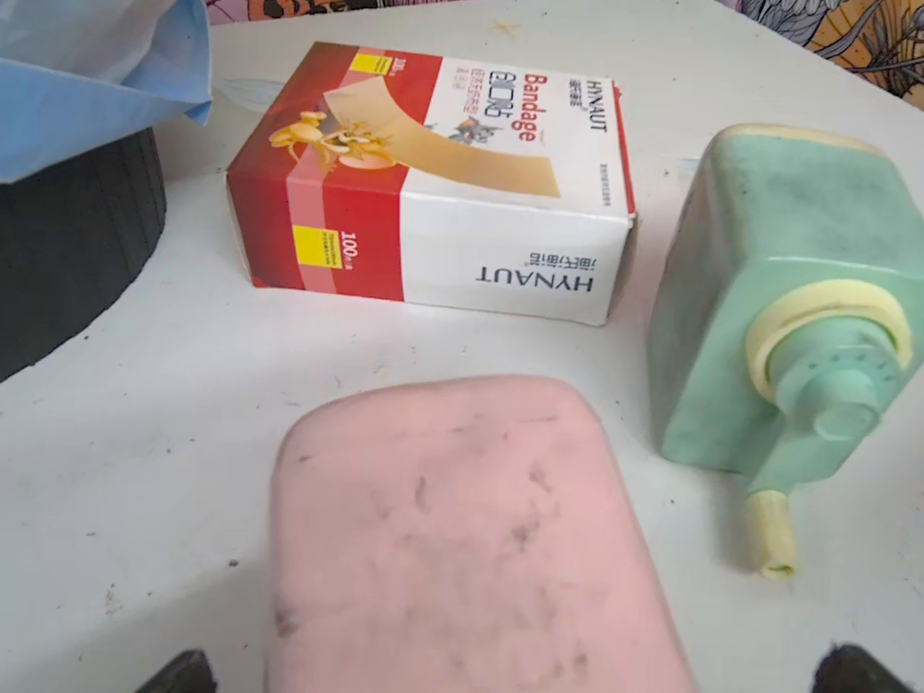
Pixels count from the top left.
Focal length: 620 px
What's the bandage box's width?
approximately 0.132 meters

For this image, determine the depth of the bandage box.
approximately 0.206 meters

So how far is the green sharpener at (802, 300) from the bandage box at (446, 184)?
approximately 0.118 meters

